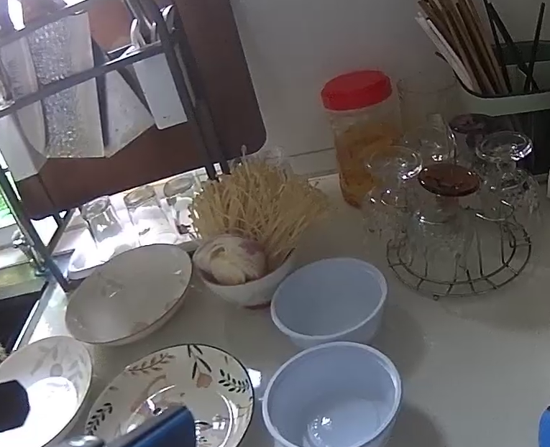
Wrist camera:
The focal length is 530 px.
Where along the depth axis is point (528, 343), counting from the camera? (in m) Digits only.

0.449

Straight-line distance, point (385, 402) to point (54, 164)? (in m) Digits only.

0.568

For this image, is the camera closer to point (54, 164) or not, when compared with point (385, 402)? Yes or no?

No.

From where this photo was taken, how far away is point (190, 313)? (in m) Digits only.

0.630

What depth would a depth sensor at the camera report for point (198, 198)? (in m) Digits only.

0.624

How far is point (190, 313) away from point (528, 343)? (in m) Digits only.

0.386

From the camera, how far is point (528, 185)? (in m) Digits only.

0.517

